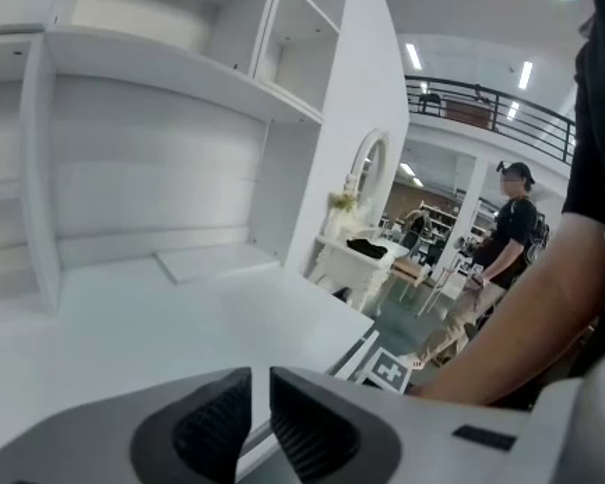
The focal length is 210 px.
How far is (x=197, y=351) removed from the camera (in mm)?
310

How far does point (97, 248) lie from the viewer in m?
0.41

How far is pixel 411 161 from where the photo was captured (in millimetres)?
5425

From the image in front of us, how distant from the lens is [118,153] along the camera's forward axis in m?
0.41

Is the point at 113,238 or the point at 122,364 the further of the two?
the point at 113,238

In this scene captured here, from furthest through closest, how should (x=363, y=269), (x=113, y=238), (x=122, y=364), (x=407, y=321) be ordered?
(x=407, y=321), (x=363, y=269), (x=113, y=238), (x=122, y=364)

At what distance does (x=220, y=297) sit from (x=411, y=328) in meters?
2.35

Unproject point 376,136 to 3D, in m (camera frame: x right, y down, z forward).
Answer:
(0.546, -0.756, 1.465)

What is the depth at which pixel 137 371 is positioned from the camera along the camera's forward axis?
0.23m

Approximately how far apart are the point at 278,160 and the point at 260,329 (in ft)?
1.93

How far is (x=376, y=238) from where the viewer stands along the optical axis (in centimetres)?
188.7

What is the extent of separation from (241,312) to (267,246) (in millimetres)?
394

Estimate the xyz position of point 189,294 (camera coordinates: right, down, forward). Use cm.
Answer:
(-27.3, 12.6, 45.1)

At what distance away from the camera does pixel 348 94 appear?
3.574 feet

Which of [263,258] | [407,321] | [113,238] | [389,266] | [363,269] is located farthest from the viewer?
[407,321]

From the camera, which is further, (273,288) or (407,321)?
(407,321)

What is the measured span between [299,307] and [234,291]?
0.18 m

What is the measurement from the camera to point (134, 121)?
41.1 cm

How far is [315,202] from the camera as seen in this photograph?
122.8cm

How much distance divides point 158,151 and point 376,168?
5.663 feet

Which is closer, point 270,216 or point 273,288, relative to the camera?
point 273,288

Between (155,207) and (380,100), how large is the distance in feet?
5.42

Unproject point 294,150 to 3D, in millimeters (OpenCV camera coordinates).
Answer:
(-22, -315, 708)
